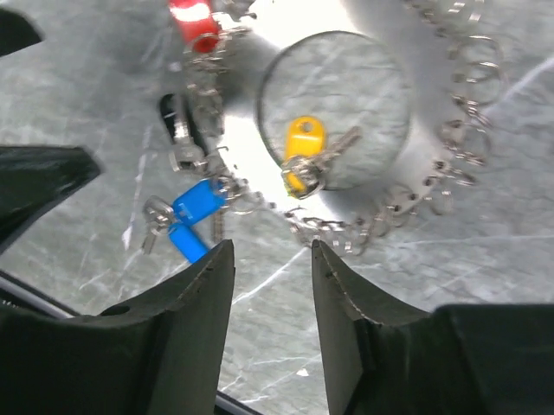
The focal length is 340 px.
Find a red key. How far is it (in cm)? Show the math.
Location: (199, 23)
Edge pixels: (180, 29), (212, 18)
Size in pixels = √((212 - 180)² + (29 - 18)²) = 34 px
Real size ≈ 1.9 cm
Distance from the camera = focal length × real size / size in pixels = 340 × 1.9 / 34 = 19.0 cm
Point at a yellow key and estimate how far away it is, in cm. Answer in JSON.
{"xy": [306, 130], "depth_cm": 19.7}
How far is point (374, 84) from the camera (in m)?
0.180
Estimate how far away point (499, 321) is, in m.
0.033
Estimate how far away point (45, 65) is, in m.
0.230
